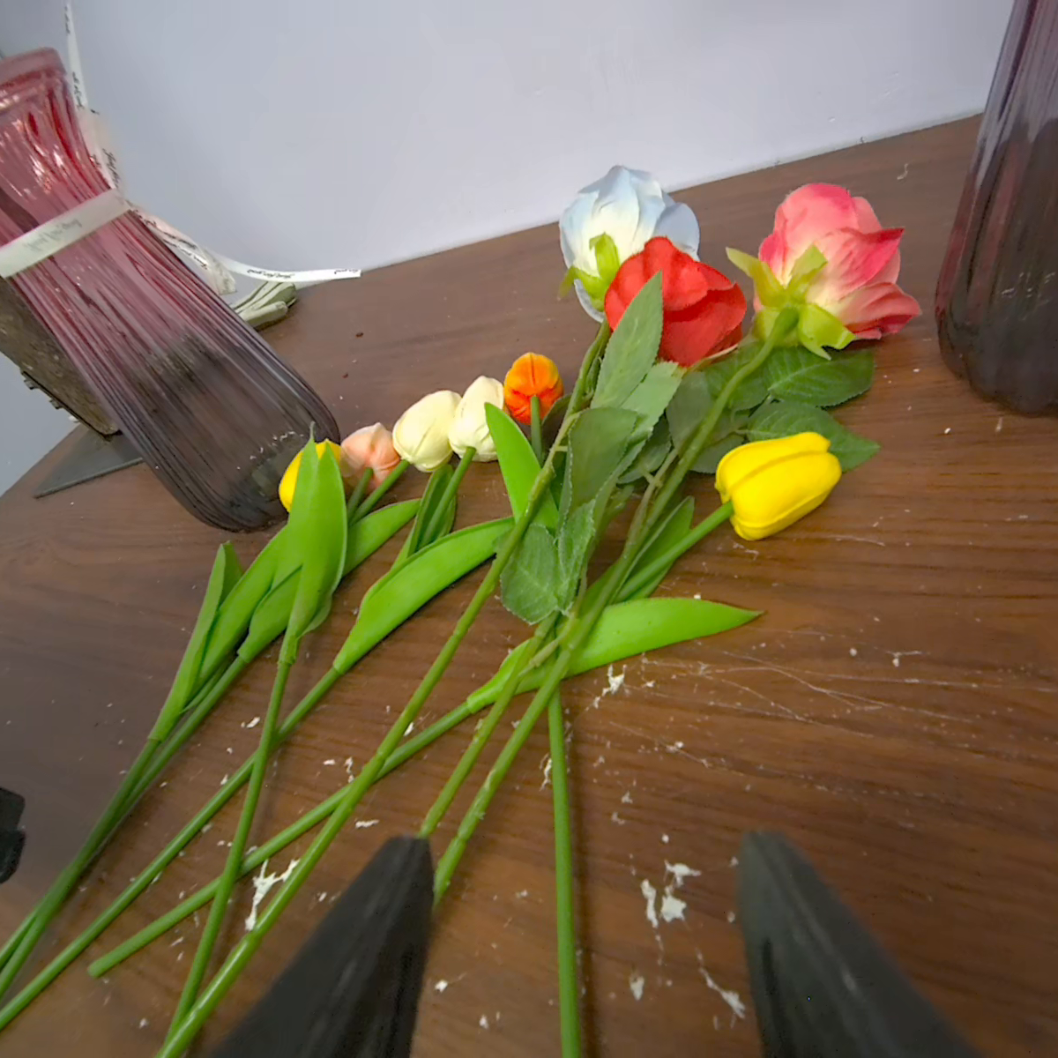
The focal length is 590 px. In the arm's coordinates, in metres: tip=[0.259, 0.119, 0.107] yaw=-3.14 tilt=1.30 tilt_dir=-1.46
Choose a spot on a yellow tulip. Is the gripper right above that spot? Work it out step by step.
Yellow tulip: at (775, 479)
Spot straight below the gripper: (689, 1001)
Error right in the image ~ 0.061 m
Error up in the image ~ 0.139 m
Image right, in the arm's axes = (cos(yaw), sin(yaw)) = (cos(-3.14), sin(-3.14)) = (-1.000, -0.002)
Image up, in the arm's axes = (-sin(yaw), cos(yaw)) = (0.002, -1.000)
Move = error right * image right + error up * image up = 0.061 * (-1.000, -0.002) + 0.139 * (0.002, -1.000) = (-0.061, -0.139) m
Goal = tip + move = (0.259, 0.119) + (-0.061, -0.139) = (0.198, -0.020) m
Length of the move = sqrt((-0.061)**2 + (-0.139)**2) = 0.152 m
Lined up (within 0.02 m)? 0.152 >= 0.02, so no
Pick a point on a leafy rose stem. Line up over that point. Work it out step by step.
Leafy rose stem: at (358, 787)
Spot straight below the gripper: (689, 1001)
Error right in the image ~ -0.111 m
Error up in the image ~ 0.064 m
Image right, in the arm's axes = (cos(yaw), sin(yaw)) = (cos(-3.14), sin(-3.14)) = (-1.000, -0.002)
Image up, in the arm's axes = (-sin(yaw), cos(yaw)) = (0.002, -1.000)
Move = error right * image right + error up * image up = -0.111 * (-1.000, -0.002) + 0.064 * (0.002, -1.000) = (0.111, -0.064) m
Goal = tip + move = (0.259, 0.119) + (0.111, -0.064) = (0.370, 0.055) m
Length of the move = sqrt(0.111**2 + (-0.064)**2) = 0.128 m
Lined up before the move (within 0.02 m)? 0.128 >= 0.02, so no
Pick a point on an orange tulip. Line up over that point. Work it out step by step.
Orange tulip: at (534, 376)
Spot straight below the gripper: (689, 1001)
Error right in the image ~ -0.037 m
Error up in the image ~ 0.256 m
Image right, in the arm's axes = (cos(yaw), sin(yaw)) = (cos(-3.14), sin(-3.14)) = (-1.000, -0.002)
Image up, in the arm's axes = (-sin(yaw), cos(yaw)) = (0.002, -1.000)
Move = error right * image right + error up * image up = -0.037 * (-1.000, -0.002) + 0.256 * (0.002, -1.000) = (0.038, -0.256) m
Goal = tip + move = (0.259, 0.119) + (0.038, -0.256) = (0.297, -0.137) m
Length of the move = sqrt(0.038**2 + (-0.256)**2) = 0.259 m
Lined up before the move (within 0.02 m)? 0.259 >= 0.02, so no
